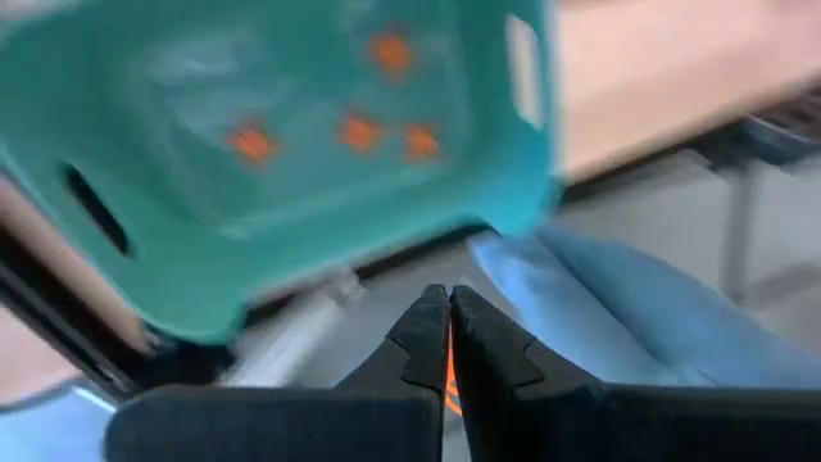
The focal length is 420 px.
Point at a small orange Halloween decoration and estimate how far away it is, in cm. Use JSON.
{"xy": [420, 140], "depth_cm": 25.2}
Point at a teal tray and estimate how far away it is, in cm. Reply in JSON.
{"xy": [249, 140], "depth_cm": 23.0}
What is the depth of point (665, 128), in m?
0.293
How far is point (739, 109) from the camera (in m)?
0.299
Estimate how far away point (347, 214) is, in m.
0.256
